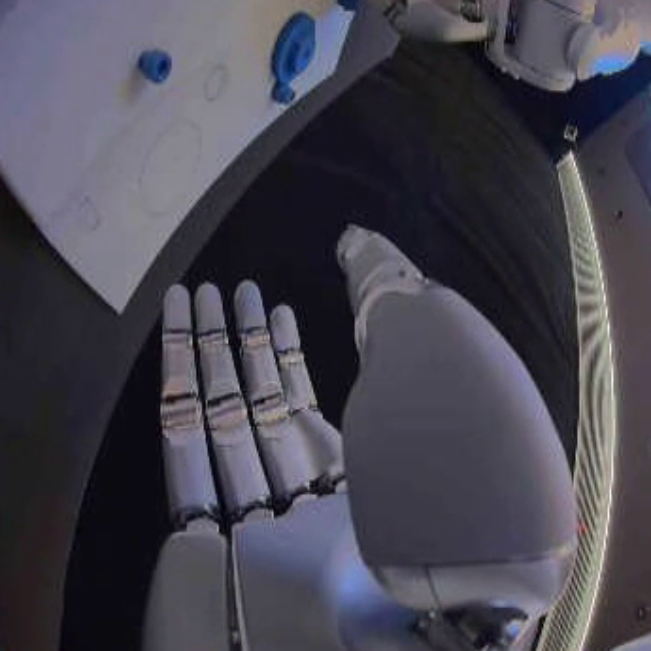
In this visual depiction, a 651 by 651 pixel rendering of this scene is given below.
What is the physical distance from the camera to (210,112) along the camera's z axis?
0.175 meters

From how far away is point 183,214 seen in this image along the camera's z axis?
0.716 feet

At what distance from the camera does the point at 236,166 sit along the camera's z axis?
29.1 cm

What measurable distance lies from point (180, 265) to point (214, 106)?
0.154 meters

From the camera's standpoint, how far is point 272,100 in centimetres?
24.7

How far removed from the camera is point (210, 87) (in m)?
0.157

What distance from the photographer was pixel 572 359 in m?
0.924

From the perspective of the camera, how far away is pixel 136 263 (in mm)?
181

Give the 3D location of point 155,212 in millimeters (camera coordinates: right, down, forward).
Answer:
(-140, -74, 178)

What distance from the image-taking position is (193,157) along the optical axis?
0.189 metres

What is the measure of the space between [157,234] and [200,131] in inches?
3.09

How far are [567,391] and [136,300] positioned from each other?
1.520 meters

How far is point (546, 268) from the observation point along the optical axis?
1010mm

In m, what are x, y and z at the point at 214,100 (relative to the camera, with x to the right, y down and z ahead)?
(-0.095, -0.146, 0.171)

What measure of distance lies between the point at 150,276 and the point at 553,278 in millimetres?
1625

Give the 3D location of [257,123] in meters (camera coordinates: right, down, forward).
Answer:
(-0.080, -0.180, 0.250)

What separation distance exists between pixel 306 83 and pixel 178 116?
0.701 feet
